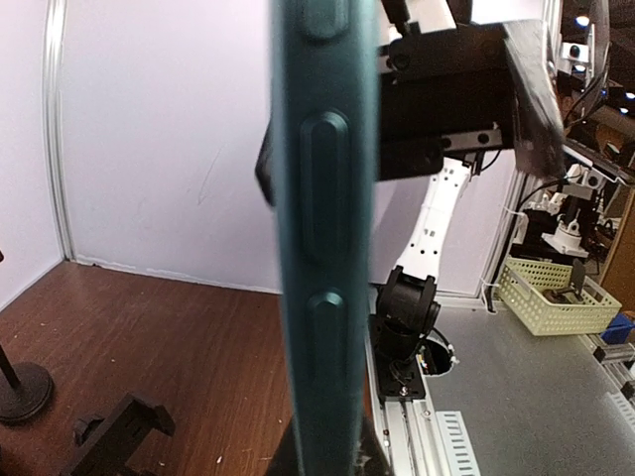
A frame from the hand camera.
The distance from the camera to the point at (x=163, y=244) is 26.9 inches.
Measured from the camera, the point at (x=451, y=242) is 26.1 inches away.
From the look of it, the point at (x=136, y=432) is 5.8 inches from the camera.
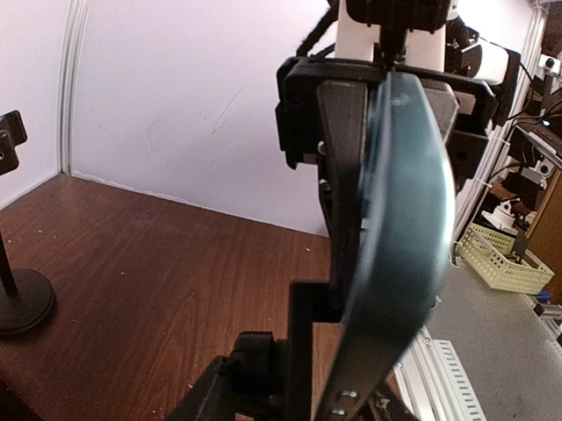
The distance from the camera to the point at (x=254, y=200) is 26.0 inches.
Measured from the camera, the point at (x=462, y=351) is 15.4 inches away.
From the look of it, the point at (x=64, y=341) is 9.6 inches from the camera.
